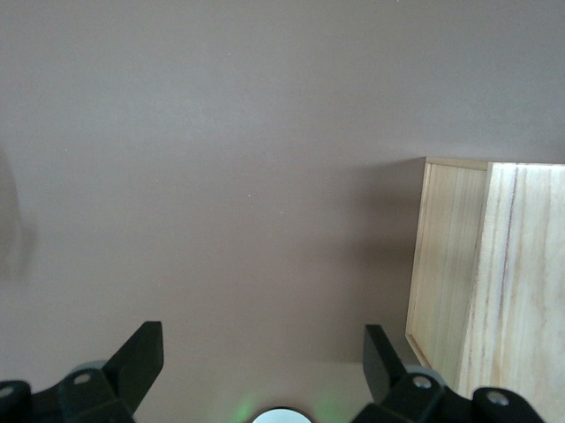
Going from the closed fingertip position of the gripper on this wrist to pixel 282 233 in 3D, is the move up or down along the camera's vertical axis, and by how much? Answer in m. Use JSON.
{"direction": "up", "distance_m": 0.028}

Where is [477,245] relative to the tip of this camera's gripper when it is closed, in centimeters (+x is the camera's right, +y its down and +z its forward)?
(24.4, -2.5, 25.0)

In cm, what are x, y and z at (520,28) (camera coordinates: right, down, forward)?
(38.3, -30.5, 55.4)

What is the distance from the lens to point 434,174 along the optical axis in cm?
56.3

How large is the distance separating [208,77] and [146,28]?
0.426 ft

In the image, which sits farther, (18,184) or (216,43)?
(18,184)

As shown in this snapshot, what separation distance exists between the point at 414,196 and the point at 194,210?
1.309 ft

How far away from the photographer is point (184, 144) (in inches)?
23.89

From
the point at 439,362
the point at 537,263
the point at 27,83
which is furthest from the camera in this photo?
the point at 27,83

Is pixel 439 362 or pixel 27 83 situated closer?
pixel 439 362

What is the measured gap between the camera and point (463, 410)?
0.330 feet

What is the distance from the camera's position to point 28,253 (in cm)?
65.7

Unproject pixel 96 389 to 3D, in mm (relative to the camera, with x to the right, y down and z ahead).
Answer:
(-60, 56, 108)

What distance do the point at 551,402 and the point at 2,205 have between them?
940 millimetres

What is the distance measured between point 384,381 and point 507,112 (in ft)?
2.03

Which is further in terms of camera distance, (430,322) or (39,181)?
(39,181)

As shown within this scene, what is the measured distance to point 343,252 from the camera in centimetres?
63.5

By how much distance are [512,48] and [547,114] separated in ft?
0.41

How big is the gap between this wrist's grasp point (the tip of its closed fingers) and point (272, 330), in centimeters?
53.2

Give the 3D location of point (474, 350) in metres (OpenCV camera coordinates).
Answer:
(0.242, 0.173, 0.433)

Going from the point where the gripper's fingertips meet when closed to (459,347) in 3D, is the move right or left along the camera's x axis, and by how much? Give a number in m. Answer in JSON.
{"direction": "right", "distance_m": 0.238}

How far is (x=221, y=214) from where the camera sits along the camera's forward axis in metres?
0.63

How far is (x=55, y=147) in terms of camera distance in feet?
2.02

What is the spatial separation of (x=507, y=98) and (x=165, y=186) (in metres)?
0.61

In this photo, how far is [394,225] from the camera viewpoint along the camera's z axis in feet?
2.04

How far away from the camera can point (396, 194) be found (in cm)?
61.1

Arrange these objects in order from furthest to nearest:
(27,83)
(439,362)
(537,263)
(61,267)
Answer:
(61,267) → (27,83) → (439,362) → (537,263)
